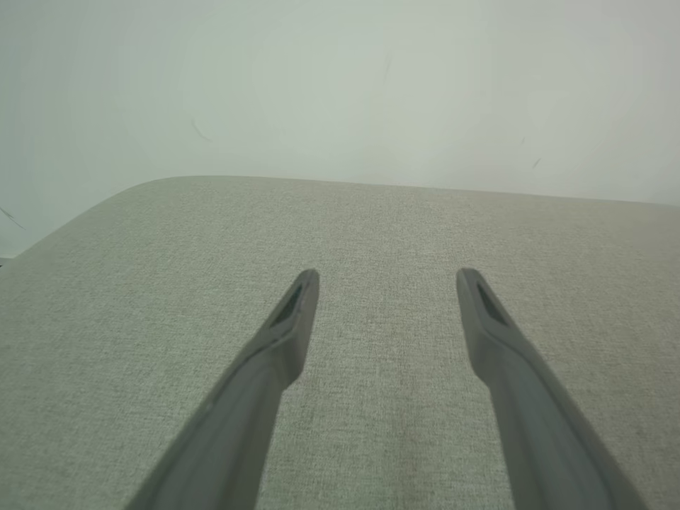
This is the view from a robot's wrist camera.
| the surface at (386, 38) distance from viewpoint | 51.7 centimetres |
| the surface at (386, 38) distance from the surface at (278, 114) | 20.8 centimetres |
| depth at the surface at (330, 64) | 54.8 centimetres |
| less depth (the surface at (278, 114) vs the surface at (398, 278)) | The surface at (398, 278) |
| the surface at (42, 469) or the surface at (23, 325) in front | The surface at (42, 469) |
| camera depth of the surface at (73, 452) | 17.7 centimetres |
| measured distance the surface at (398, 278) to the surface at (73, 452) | 21.5 centimetres |
